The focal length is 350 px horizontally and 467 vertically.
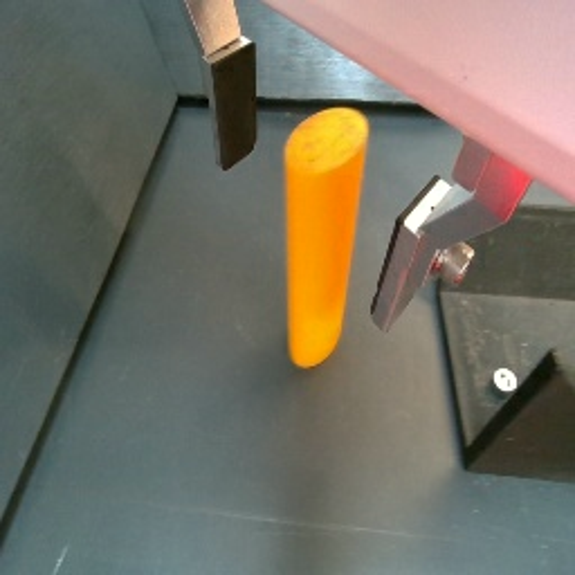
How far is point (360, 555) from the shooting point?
15.2cm

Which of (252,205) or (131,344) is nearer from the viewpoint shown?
(131,344)

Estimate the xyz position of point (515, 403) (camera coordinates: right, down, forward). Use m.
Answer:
(0.087, 0.031, 0.129)

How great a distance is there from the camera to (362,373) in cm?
19.2

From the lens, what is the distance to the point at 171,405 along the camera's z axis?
0.186m

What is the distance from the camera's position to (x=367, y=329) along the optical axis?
206 mm

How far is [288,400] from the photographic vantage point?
18.6 centimetres

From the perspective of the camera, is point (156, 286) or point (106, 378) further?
point (156, 286)

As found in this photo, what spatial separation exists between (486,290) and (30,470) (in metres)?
0.256

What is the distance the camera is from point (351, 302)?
0.215 metres

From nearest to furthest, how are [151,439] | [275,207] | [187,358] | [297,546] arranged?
1. [297,546]
2. [151,439]
3. [187,358]
4. [275,207]

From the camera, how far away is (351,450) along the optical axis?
0.567 ft

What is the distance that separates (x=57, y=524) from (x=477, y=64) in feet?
0.663

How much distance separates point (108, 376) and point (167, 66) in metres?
0.220

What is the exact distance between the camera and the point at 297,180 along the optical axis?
12.1 centimetres

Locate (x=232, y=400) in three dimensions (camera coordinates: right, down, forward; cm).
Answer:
(-2.6, 4.4, 18.7)

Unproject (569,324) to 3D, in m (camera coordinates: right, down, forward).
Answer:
(0.162, 0.015, 0.195)

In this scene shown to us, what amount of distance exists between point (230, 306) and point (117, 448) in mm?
83

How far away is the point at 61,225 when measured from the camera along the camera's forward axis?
0.677 feet

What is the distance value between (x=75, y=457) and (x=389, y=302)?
16.2 centimetres

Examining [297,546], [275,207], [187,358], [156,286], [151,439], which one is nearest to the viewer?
[297,546]

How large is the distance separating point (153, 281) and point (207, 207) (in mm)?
59
